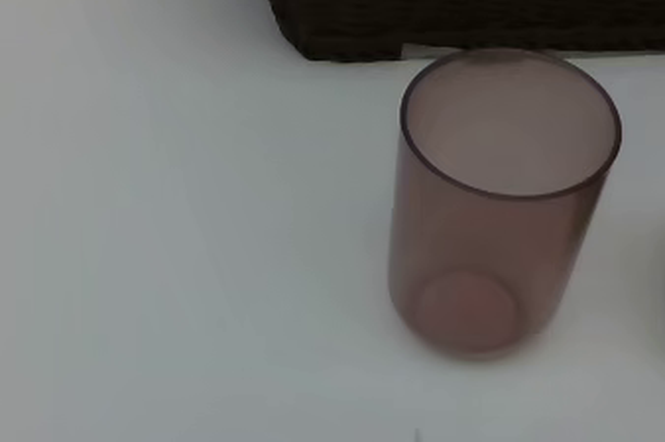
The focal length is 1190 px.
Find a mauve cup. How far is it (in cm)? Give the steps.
Location: (510, 140)
Endpoints: (492, 354), (517, 52)
Size in pixels = √((517 - 492)² + (354 - 52)²) = 303 px
Physical size ≈ 10.6 cm
Distance = focal length × physical size / size in pixels = 1190 × 10.6 / 303 = 41.6 cm
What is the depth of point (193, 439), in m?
0.417
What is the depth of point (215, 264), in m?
0.465
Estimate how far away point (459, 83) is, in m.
0.388
